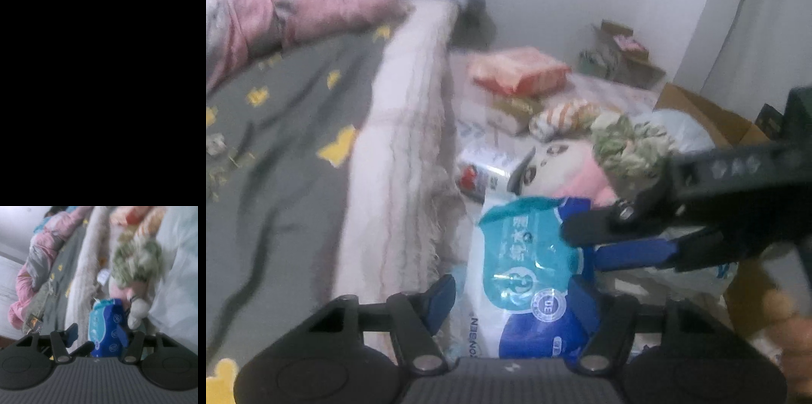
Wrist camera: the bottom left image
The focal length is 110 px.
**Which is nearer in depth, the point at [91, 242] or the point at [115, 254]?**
the point at [115, 254]

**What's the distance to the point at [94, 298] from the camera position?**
306 mm

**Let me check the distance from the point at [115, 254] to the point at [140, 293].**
65 mm

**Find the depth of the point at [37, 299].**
644 mm

